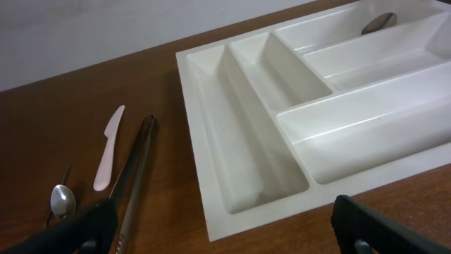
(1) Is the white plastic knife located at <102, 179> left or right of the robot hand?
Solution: Hmm, left.
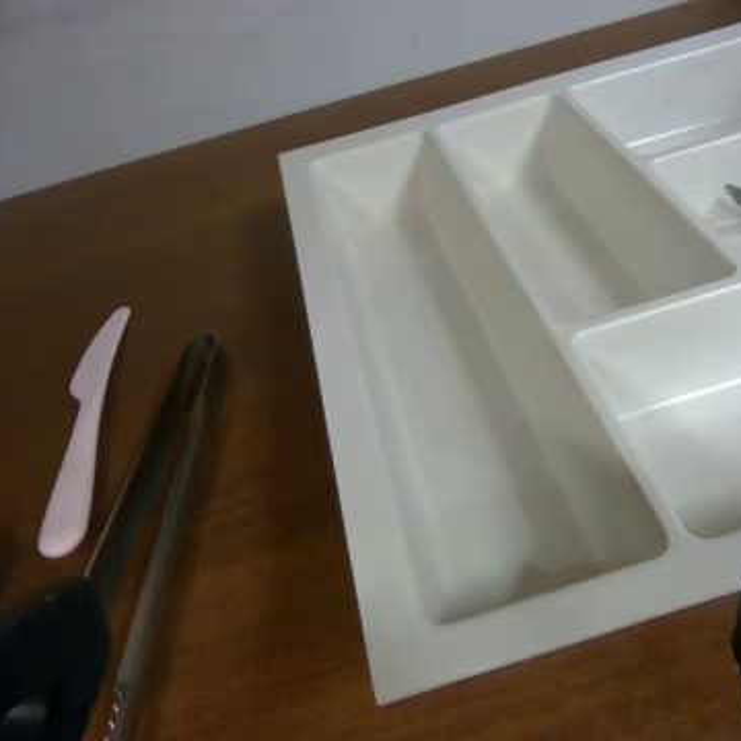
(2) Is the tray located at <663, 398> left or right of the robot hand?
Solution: Hmm, right.
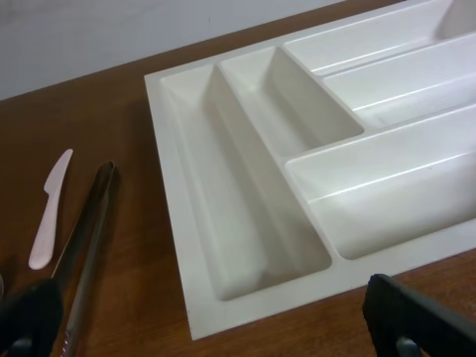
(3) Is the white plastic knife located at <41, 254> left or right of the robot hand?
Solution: Hmm, left.
